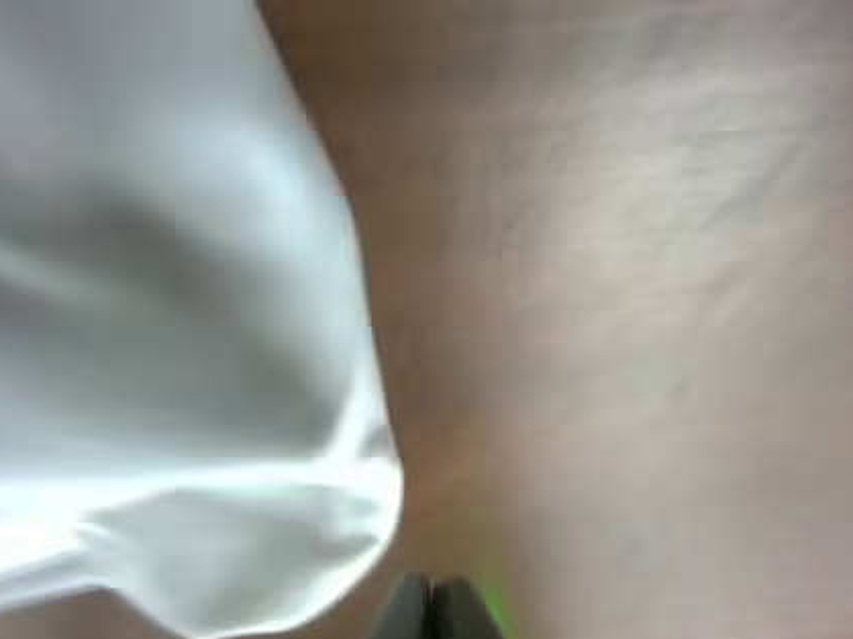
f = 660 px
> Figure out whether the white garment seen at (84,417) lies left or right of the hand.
left
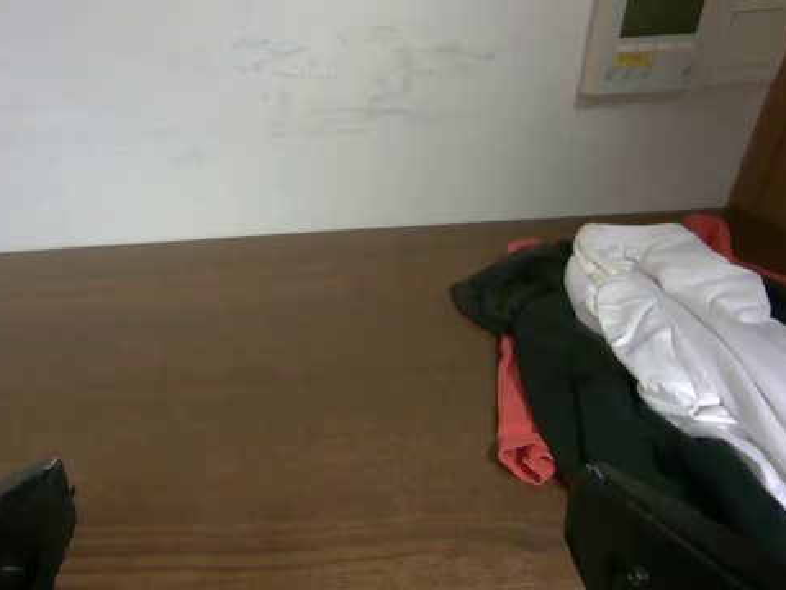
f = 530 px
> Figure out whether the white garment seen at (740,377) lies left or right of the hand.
right
